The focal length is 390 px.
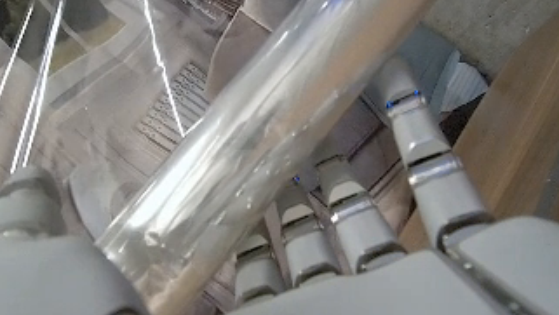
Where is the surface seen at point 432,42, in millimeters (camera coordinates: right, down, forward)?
(278, -192, 751)

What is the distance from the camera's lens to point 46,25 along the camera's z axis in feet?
1.78

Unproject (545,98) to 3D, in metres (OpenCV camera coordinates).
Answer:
(0.286, -0.057, 0.449)

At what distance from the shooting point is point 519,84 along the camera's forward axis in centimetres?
55.5

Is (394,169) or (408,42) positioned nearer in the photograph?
(394,169)

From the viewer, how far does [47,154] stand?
48.1 centimetres

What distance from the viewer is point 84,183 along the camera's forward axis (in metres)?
0.49

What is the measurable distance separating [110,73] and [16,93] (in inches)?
4.90

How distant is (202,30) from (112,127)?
0.21 metres

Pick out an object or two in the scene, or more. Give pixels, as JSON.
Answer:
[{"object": "glossy tube", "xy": [293, 86]}]

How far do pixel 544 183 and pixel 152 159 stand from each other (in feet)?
1.44

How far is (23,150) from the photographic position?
0.47 meters

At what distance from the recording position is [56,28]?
1.807ft

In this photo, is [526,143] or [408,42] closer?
[526,143]

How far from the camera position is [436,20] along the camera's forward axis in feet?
2.52

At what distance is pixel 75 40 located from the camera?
55.9 cm

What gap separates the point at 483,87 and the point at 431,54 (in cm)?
10.3

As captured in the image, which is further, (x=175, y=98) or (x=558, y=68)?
(x=175, y=98)
